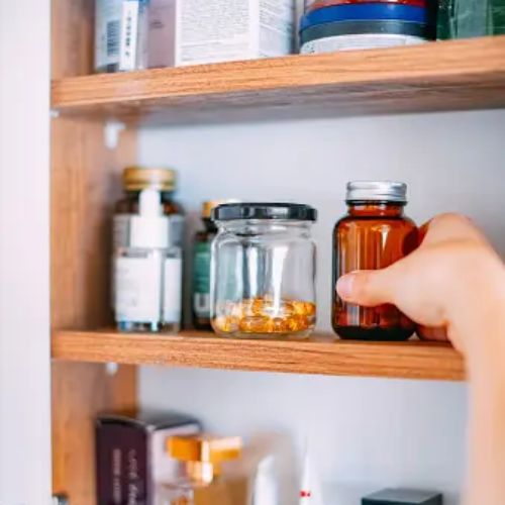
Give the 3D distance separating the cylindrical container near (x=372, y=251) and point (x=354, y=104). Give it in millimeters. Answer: Close to 121 millimeters.
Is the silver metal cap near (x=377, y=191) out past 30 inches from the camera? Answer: yes
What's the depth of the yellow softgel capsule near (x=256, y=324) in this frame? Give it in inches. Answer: I'd estimate 43.8 inches.
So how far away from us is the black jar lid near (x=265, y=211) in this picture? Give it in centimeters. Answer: I'd estimate 110.8 centimeters.
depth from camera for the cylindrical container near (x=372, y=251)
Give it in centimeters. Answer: Roughly 108.7 centimeters.
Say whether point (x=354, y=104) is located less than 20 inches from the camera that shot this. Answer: no
